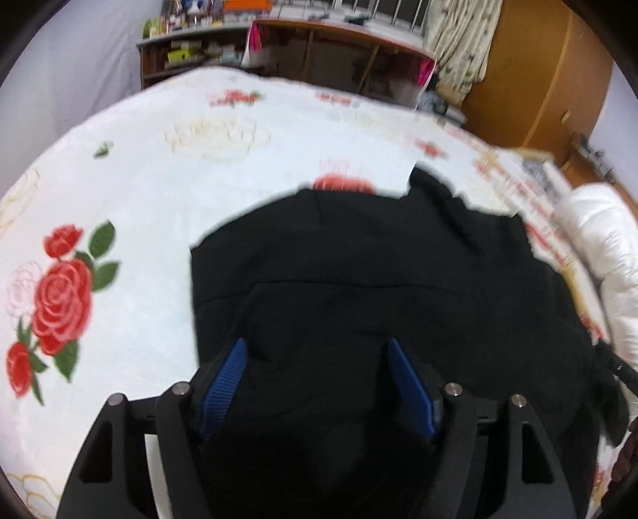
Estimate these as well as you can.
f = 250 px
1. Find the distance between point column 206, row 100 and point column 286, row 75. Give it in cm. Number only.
106.4
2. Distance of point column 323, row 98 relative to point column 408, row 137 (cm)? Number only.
29.2
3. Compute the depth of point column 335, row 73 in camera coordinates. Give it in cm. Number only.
114.7
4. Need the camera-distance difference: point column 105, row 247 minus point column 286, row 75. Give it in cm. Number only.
-96.6
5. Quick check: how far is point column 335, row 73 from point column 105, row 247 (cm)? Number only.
160.0
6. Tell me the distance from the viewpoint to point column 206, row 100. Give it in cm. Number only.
43.8
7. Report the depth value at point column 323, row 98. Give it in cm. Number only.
60.4
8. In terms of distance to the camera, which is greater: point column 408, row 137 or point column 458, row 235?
point column 408, row 137
